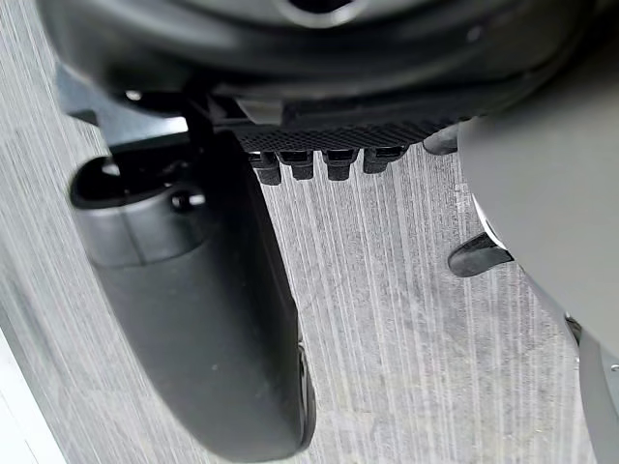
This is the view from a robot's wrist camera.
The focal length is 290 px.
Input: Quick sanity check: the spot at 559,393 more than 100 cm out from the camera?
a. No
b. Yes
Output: a
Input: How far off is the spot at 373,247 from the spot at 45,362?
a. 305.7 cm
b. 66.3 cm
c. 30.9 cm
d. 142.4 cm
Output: d
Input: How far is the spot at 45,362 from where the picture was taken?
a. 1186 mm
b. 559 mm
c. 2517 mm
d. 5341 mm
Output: a
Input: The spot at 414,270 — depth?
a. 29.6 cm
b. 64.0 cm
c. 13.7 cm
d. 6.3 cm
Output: b
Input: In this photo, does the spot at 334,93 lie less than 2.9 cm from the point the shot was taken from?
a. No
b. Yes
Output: a
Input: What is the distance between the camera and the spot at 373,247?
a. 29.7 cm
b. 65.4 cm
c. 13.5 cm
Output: b
